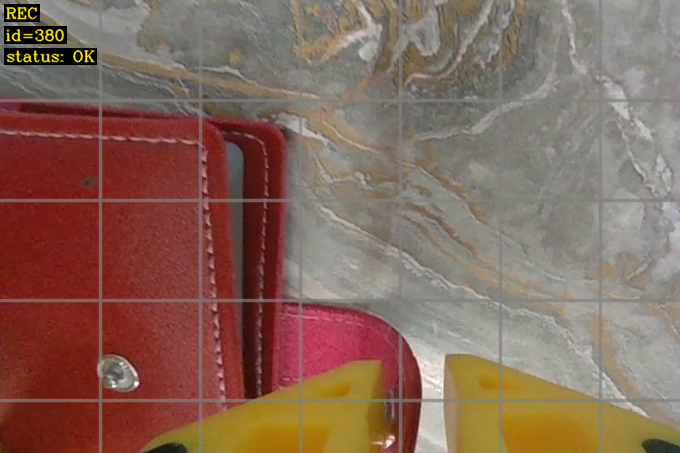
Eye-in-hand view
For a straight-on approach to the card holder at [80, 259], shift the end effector 6.2 centimeters left and 1.4 centimeters up.
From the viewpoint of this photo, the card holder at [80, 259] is 10.2 centimeters away.
